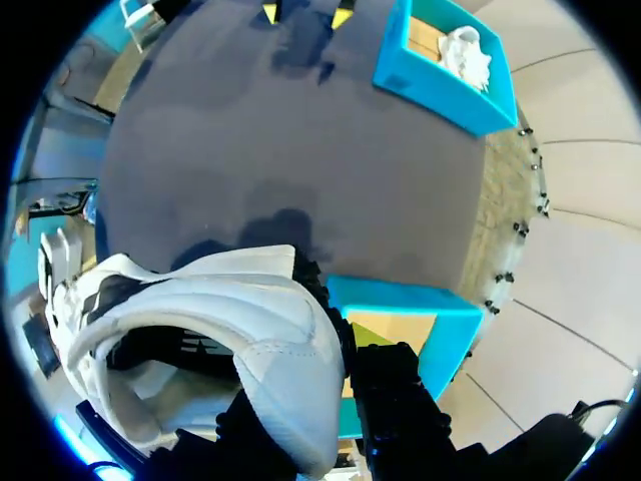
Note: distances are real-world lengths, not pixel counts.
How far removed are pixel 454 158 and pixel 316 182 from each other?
32.4 cm

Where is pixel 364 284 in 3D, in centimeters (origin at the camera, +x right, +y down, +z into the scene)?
(5.5, 6.9, 38.5)

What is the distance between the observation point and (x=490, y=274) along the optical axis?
1.499 meters

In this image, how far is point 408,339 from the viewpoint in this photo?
1.535 feet

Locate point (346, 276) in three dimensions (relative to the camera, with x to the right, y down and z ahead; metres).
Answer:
(0.022, 0.058, 0.410)

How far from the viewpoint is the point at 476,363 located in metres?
1.436

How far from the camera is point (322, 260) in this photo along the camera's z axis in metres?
0.395

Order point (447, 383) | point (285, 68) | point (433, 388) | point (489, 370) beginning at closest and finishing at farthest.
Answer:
1. point (285, 68)
2. point (447, 383)
3. point (433, 388)
4. point (489, 370)

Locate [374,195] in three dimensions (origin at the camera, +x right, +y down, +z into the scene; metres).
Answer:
(0.075, -0.096, 0.388)

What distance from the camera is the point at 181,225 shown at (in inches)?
13.12

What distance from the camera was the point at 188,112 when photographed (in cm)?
28.6

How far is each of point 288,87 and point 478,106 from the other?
0.377 m

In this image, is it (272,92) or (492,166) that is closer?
(272,92)

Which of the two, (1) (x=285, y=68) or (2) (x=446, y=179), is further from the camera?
(2) (x=446, y=179)

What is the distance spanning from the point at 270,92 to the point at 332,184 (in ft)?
0.739

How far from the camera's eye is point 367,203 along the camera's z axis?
0.389m

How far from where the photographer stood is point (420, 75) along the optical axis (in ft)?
0.858

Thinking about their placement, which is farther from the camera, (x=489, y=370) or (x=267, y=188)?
(x=489, y=370)

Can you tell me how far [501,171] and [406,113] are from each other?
64.91 inches

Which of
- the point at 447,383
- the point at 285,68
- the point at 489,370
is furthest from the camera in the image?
the point at 489,370

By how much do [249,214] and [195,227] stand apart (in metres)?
0.116

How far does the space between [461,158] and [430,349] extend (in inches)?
18.80

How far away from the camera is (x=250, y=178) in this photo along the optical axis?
1.126 ft
